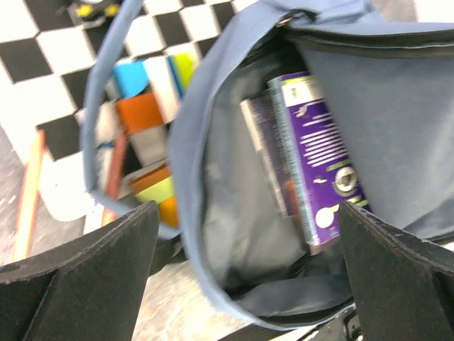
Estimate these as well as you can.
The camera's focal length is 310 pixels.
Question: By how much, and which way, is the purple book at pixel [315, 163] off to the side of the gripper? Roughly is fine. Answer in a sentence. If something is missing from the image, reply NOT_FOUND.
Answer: That's 7 cm right.

